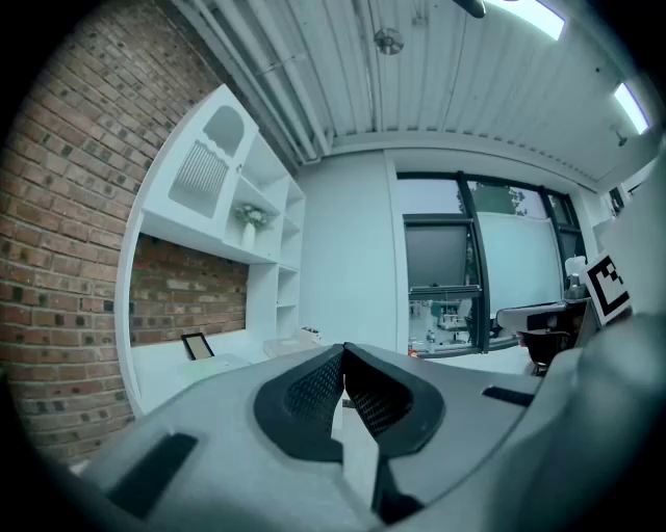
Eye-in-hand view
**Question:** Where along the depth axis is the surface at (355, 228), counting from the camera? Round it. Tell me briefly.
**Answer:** Maybe 1.4 m.

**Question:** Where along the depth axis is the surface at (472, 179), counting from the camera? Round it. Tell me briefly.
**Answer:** Maybe 1.6 m.

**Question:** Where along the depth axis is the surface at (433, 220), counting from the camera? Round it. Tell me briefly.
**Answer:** Maybe 1.5 m.

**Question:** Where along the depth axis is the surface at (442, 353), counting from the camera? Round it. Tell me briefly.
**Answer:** Maybe 1.3 m.

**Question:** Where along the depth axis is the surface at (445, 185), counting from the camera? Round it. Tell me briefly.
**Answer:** Maybe 1.6 m.

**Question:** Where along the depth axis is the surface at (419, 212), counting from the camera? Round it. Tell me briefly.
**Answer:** Maybe 1.6 m.

